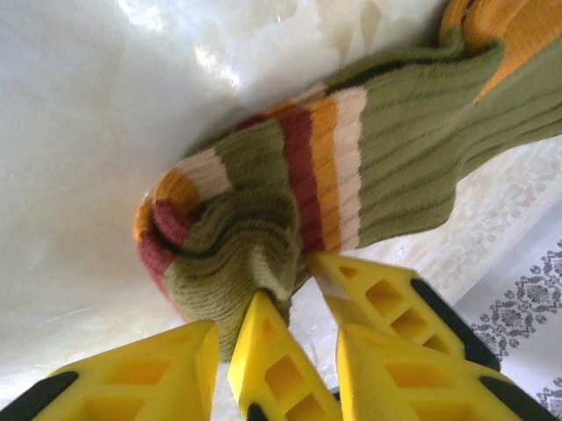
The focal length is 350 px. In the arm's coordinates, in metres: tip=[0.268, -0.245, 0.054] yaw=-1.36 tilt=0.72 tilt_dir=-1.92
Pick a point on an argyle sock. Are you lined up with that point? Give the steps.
Argyle sock: pixel (356, 162)
Where the gripper would land if it went straight down: (206, 243)
Error right in the image ~ 0.059 m
Error up in the image ~ 0.013 m
Image right, in the arm's axes = (cos(yaw), sin(yaw)) = (cos(-1.36), sin(-1.36)) = (0.209, -0.978)
Image up, in the arm's axes = (-sin(yaw), cos(yaw)) = (0.978, 0.209)
Move = error right * image right + error up * image up = 0.059 * (0.209, -0.978) + 0.013 * (0.978, 0.209) = (0.025, -0.055) m
Goal = tip + move = (0.268, -0.245) + (0.025, -0.055) = (0.293, -0.300) m
Length of the move = sqrt(0.025**2 + (-0.055)**2) = 0.060 m
Lined up (within 0.02 m)? 0.060 >= 0.02, so no
